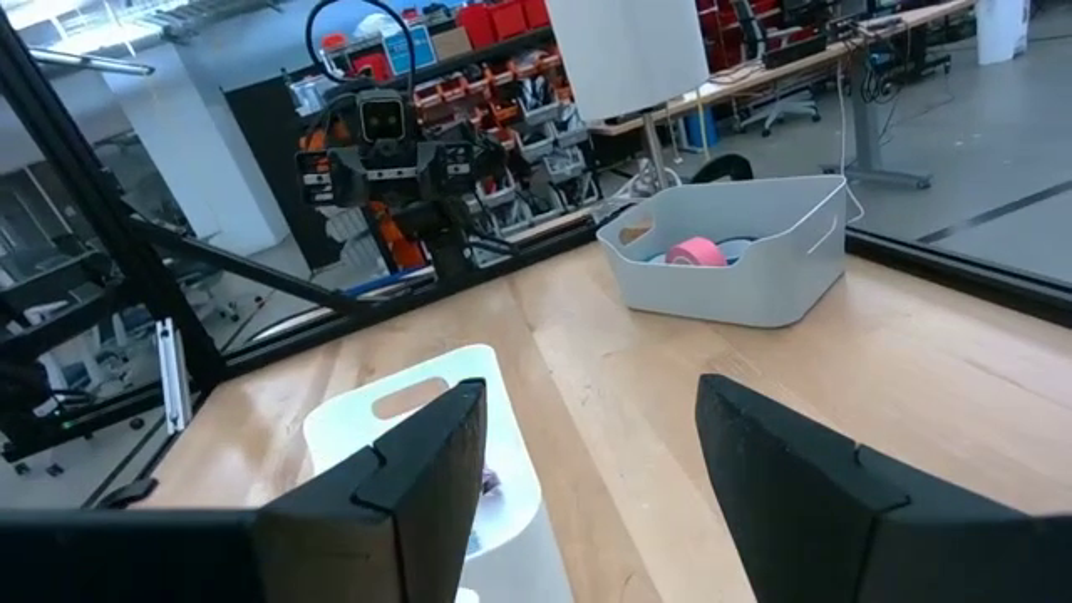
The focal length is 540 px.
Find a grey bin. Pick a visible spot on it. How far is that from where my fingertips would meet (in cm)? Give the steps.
Where the fingertips would meet: pixel (589, 398), depth ≈ 10.9 cm
Grey bin: pixel (761, 292), depth ≈ 42.4 cm
Forward = object depth - fingertip depth = 42.4 - 10.9 = 31.5 cm
Right of the fingertips ≈ 16.5 cm
Down from the fingertips ≈ -3.0 cm
Total distance = sqrt(forward^2 + right^2 + down^2) = sqrt(31.5^2 + 16.5^2 + (-3.0)^2) = 35.7 cm
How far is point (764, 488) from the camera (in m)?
0.080
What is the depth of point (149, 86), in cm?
448.5
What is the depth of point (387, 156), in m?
0.573
